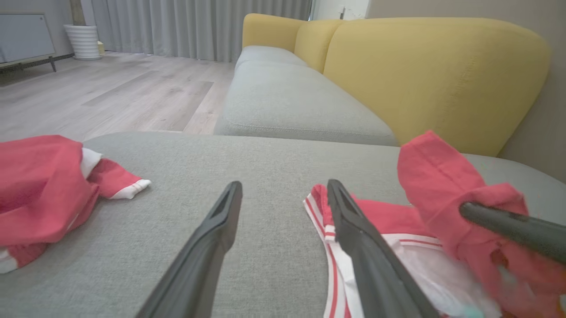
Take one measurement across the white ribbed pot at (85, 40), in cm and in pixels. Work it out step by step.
True size ≈ 28.4 cm
Edges: (71, 43), (97, 39)
Size in the image = √((97 − 71)² + (43 − 39)²) = 26 px
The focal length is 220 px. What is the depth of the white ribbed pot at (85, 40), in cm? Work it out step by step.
Distance from the camera = focal length × true size / size in the image = 220 × 28.4 / 26 = 240.3 cm
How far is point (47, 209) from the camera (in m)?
0.18
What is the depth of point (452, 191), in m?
0.15
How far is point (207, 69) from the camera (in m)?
2.74
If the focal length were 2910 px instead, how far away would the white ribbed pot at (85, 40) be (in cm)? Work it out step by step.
Distance from the camera = focal length × true size / size in the image = 2910 × 28.4 / 26 = 3178.6 cm
